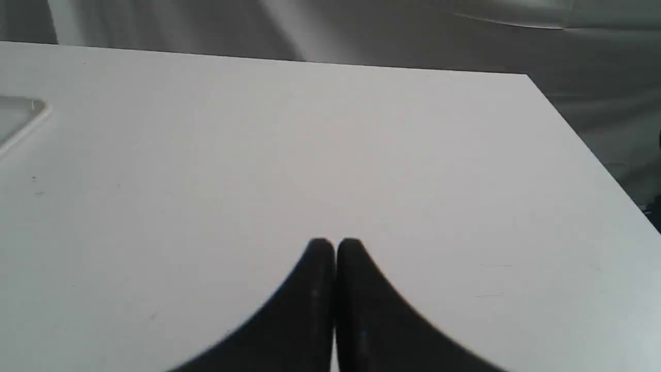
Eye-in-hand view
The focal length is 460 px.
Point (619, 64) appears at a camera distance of 935mm.
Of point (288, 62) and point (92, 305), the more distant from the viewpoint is point (288, 62).
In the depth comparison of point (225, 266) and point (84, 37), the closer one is point (225, 266).
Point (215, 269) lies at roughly 340mm from the camera.
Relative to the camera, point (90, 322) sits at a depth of 294mm.
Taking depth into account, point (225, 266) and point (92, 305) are 89mm apart.
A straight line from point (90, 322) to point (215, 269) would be 85mm long.
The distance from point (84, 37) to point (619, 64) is 1051mm.
